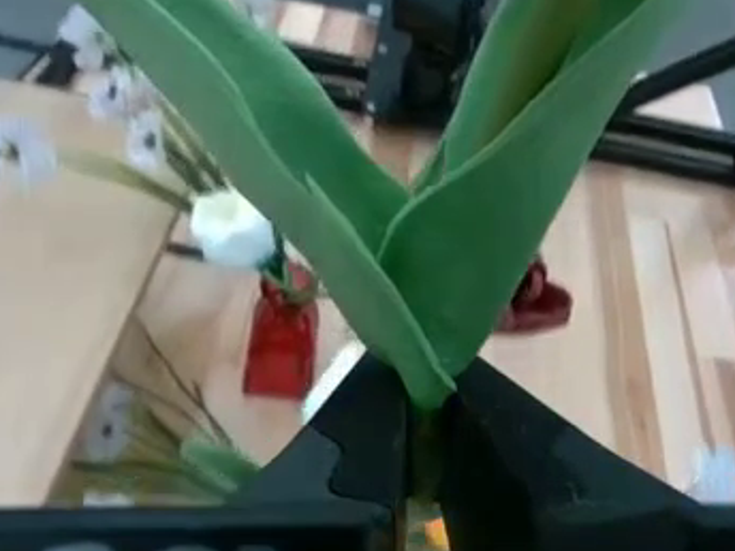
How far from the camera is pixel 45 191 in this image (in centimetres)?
40.8

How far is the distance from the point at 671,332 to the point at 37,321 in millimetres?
510

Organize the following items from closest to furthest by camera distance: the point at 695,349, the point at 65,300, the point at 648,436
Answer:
the point at 65,300, the point at 648,436, the point at 695,349

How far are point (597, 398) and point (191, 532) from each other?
0.567m

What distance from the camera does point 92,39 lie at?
0.357 m

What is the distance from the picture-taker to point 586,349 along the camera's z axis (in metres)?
0.588

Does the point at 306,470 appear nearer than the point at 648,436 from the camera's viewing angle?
Yes

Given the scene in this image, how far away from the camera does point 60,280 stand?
37.3cm

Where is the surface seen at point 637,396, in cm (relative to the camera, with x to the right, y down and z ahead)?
(22.0, 9.8, 56.7)

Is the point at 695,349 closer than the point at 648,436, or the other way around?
the point at 648,436

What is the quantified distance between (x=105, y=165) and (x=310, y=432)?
338 mm

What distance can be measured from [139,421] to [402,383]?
1.405 ft

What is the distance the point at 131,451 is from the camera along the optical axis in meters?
0.463

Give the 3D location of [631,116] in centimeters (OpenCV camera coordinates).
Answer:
(29.3, -17.7, 76.4)

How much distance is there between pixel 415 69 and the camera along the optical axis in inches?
27.71

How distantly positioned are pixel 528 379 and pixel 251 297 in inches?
9.23

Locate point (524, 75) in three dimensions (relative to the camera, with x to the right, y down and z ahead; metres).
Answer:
(0.019, -0.024, 0.084)

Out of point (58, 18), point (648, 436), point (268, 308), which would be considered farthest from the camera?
point (58, 18)

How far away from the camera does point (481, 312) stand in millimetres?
88

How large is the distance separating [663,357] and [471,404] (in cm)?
57.1

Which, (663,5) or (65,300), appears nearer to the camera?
(663,5)

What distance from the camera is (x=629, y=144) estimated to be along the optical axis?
0.747 meters

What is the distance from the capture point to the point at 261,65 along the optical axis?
80mm
